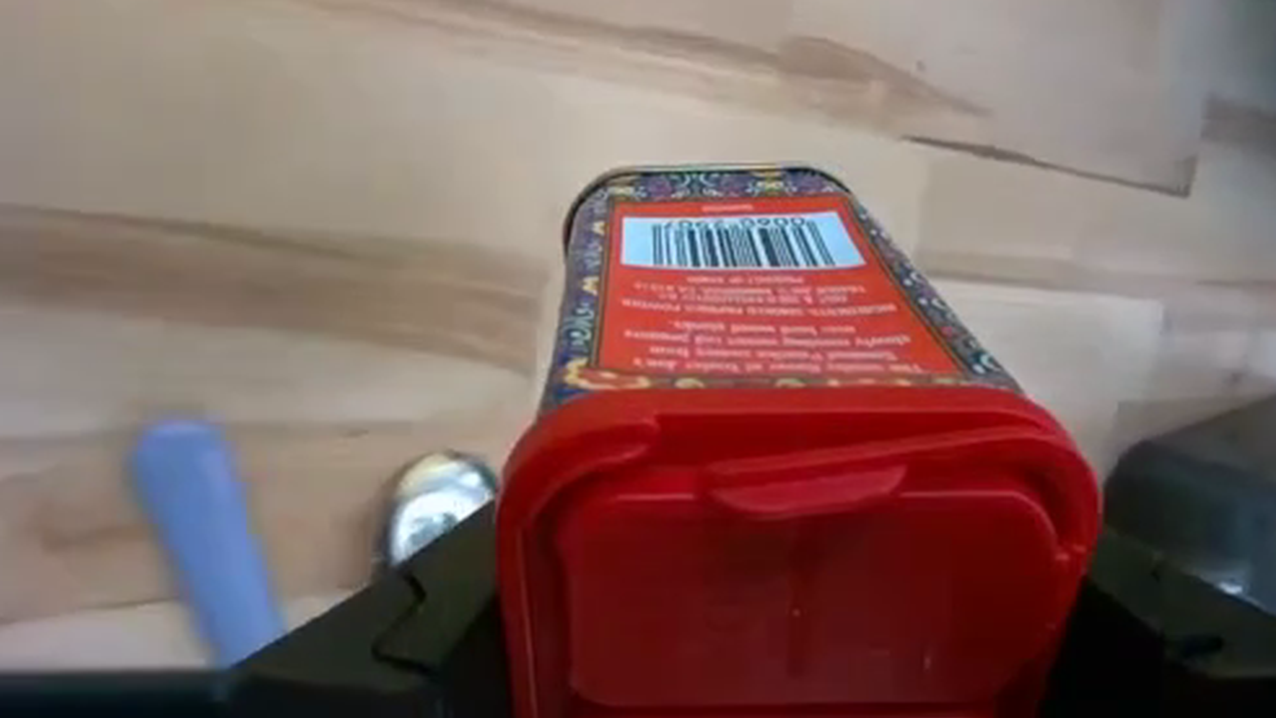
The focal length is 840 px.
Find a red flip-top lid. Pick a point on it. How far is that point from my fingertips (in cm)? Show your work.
Where the fingertips would meet: pixel (746, 492), depth ≈ 11.0 cm
Red flip-top lid: pixel (797, 553), depth ≈ 6.3 cm
Forward = object depth − fingertip depth = 6.3 − 11.0 = -4.7 cm
Right of the fingertips ≈ -0.1 cm
Down from the fingertips ≈ -0.4 cm
Straight-line distance = √(forward² + right² + down²) = √((-4.7)² + (-0.1)² + (-0.4)²) = 4.7 cm
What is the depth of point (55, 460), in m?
0.173
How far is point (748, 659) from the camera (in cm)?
6.7
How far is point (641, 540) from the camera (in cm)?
6.2
